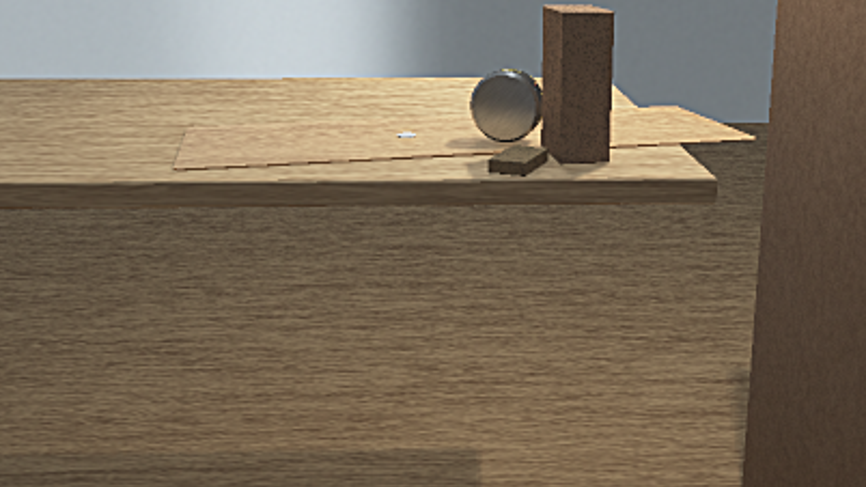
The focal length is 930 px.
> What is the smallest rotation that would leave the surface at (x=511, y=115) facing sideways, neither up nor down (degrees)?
0 deg
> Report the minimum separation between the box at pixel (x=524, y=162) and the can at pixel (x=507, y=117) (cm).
6.2 cm
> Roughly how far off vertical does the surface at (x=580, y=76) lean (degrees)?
0 deg
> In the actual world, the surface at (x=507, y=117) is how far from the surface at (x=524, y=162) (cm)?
15.1 cm
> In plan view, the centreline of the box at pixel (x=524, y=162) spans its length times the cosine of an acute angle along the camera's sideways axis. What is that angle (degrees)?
64 deg
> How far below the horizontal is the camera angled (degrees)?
18 deg
